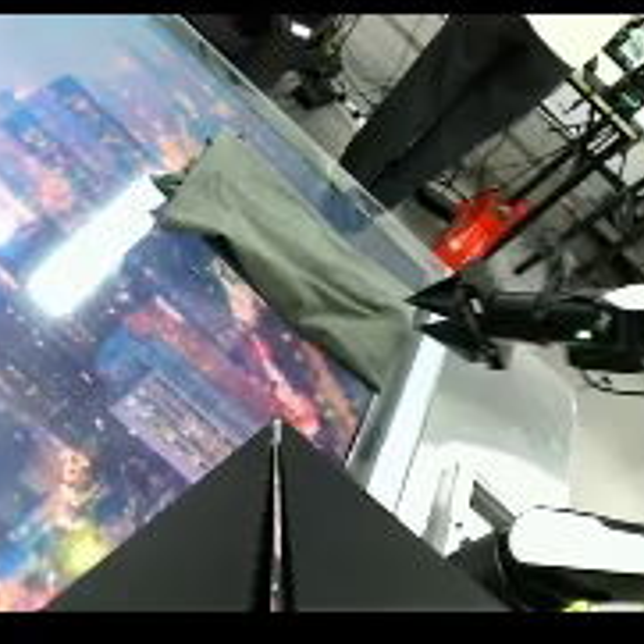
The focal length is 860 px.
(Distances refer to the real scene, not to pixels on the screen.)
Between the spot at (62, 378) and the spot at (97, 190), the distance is twenty-four centimetres.
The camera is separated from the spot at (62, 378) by seventy centimetres.
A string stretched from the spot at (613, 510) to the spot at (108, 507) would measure two hundred fifty-two centimetres.
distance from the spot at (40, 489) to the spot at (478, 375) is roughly sixty-seven centimetres
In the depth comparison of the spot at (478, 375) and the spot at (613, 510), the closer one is the spot at (478, 375).
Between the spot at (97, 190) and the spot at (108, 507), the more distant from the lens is the spot at (97, 190).
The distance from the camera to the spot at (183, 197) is ninety-one centimetres.
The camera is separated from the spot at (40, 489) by sixty-three centimetres.
